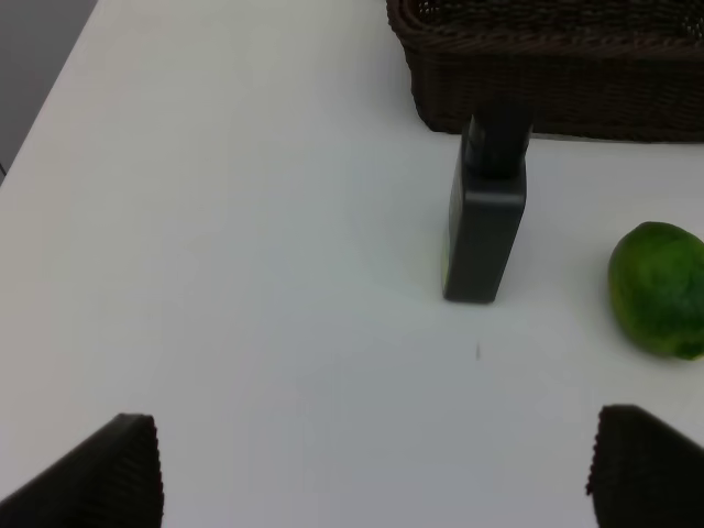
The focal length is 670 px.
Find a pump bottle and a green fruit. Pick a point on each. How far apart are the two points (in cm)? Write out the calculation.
Pump bottle: at (484, 220), depth ≈ 35.7 cm
Green fruit: at (660, 288), depth ≈ 38.1 cm
Offset in the image plane ≈ 11.0 cm
Depth offset = 38.1 − 35.7 = 2.4 cm
Distance = √(offset in the image plane² + depth offset²) = √(11.0² + 2.4²) = 11.3 cm
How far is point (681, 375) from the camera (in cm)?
40.7
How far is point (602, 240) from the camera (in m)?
0.467
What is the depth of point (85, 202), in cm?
47.3
